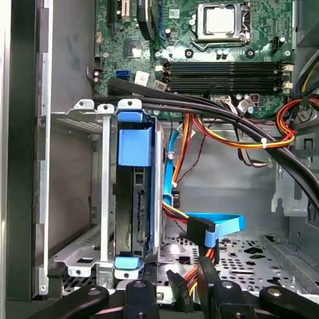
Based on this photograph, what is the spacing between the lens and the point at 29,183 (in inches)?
7.04

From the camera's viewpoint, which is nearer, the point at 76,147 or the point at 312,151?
the point at 312,151

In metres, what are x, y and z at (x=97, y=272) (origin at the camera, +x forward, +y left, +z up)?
(0.189, 0.045, -0.082)

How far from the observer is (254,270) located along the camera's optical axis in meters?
0.231

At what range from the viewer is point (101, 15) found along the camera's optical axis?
33.7 cm

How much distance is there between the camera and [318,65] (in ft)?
1.019

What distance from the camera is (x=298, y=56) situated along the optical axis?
0.324 m

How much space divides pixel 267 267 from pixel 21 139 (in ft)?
0.756

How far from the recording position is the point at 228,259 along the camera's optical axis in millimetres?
258

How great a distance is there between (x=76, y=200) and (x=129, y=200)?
0.121 metres

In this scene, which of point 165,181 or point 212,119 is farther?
point 212,119

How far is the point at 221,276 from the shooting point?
0.216m

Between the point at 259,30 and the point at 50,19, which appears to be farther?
the point at 259,30

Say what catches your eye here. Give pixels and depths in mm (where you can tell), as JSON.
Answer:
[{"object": "disk", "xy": [137, 207], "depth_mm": 193}, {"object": "blue data cable", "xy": [223, 225]}]

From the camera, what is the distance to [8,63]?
369 millimetres

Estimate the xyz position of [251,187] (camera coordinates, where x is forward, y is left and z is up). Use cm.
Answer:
(33.4, -11.7, -3.5)

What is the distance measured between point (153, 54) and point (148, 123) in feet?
0.551

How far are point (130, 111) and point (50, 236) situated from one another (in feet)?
0.417
